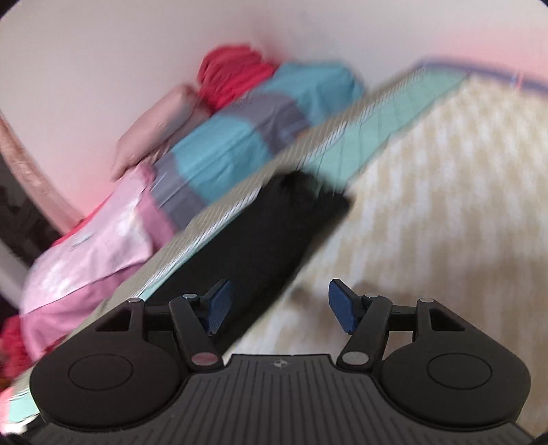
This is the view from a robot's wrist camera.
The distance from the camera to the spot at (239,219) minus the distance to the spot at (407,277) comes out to thirteen centimetres.
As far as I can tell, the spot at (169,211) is seventy-four centimetres from the camera.
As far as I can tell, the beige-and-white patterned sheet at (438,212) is seventeen centimetres from the camera.
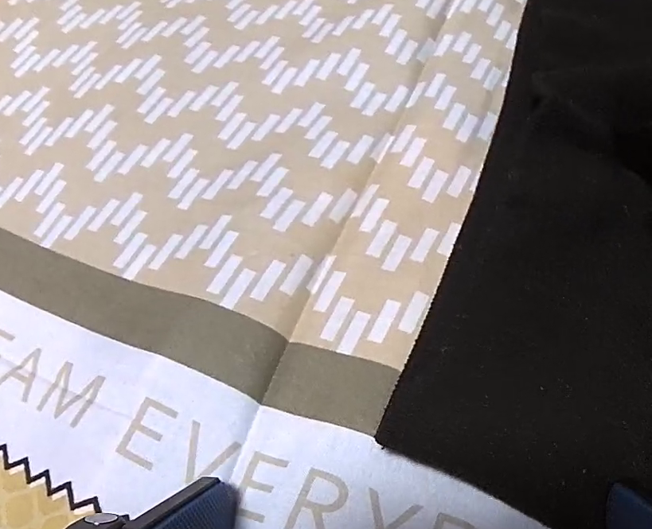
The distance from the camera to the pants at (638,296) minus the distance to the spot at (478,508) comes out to three centimetres.
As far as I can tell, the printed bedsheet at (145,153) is twenty-three centimetres from the camera.
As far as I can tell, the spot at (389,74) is twenty-five centimetres from the camera.
